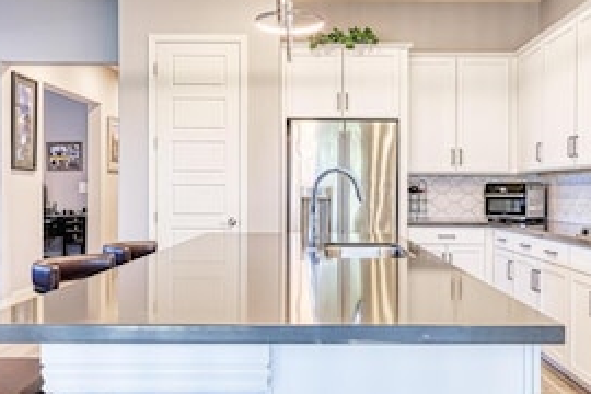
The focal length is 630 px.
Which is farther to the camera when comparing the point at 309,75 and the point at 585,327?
the point at 309,75

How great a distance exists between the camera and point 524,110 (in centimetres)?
488

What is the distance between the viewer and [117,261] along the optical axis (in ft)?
9.38

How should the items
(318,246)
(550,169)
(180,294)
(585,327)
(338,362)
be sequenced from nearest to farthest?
1. (338,362)
2. (180,294)
3. (318,246)
4. (585,327)
5. (550,169)

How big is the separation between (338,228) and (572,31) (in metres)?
2.16

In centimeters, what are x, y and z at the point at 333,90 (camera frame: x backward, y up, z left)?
(-493, 82, -31)

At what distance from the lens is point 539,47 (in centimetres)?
457

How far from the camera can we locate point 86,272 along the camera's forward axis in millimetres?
2551

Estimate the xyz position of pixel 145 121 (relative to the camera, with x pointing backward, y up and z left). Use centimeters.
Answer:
(-503, 59, 115)

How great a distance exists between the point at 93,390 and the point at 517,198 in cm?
454

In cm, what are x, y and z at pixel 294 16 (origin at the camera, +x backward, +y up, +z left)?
(-328, 93, -1)

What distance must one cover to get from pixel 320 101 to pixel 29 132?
3.38 m

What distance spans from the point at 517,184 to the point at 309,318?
173 inches

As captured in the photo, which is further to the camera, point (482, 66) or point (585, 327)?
point (482, 66)

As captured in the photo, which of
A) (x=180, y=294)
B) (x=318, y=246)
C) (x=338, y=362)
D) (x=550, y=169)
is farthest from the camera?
(x=550, y=169)

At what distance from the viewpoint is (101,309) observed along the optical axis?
1.27 m

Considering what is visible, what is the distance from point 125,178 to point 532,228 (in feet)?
10.2

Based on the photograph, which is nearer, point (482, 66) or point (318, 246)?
point (318, 246)

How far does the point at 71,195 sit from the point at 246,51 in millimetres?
5231

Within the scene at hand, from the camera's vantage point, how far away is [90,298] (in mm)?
1406

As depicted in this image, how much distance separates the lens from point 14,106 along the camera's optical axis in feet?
20.6

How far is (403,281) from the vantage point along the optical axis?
1.64 metres

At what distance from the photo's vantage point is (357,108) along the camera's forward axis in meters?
4.92
